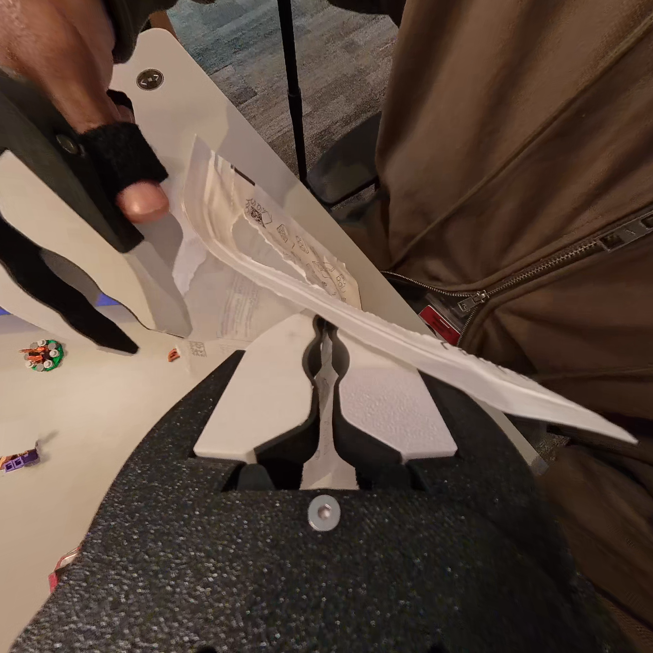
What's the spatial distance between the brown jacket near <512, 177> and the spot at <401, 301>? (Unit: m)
The distance is about 0.145 m.
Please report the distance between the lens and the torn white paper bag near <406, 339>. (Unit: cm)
About 9.3 cm.
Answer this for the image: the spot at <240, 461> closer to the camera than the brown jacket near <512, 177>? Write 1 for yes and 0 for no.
1
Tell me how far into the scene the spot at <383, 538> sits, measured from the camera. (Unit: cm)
The depth is 4.6 cm.
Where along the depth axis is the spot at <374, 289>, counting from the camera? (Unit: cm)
The depth is 30.1 cm.
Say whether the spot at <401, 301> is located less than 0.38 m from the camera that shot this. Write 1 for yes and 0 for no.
1
